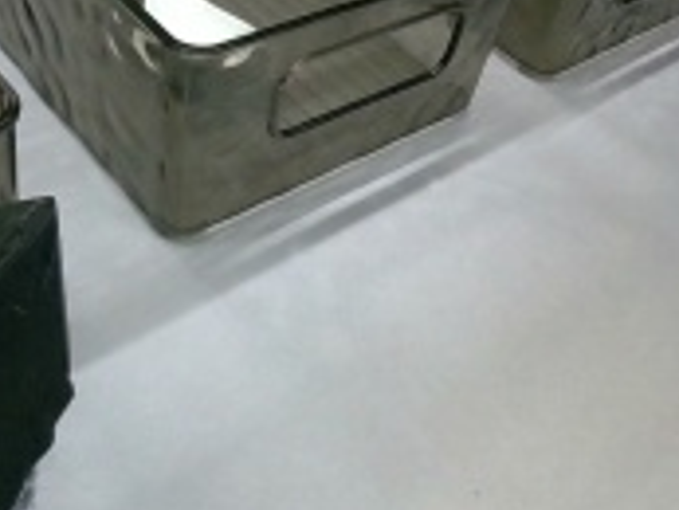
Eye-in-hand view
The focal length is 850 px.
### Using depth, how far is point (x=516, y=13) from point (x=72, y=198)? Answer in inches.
Around 8.2 in.

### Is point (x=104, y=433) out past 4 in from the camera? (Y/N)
Y.

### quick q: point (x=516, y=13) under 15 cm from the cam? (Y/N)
N.

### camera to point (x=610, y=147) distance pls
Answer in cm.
It's about 35.5 cm away.

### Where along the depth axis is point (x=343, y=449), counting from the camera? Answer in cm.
Around 24.0 cm.

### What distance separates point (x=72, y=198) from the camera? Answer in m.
Approximately 0.278 m.

